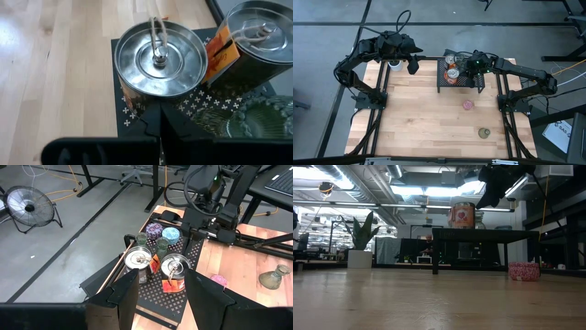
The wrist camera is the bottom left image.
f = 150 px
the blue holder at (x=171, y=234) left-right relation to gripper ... right
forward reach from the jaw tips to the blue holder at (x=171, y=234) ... 415 mm
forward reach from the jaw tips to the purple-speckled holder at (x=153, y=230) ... 434 mm
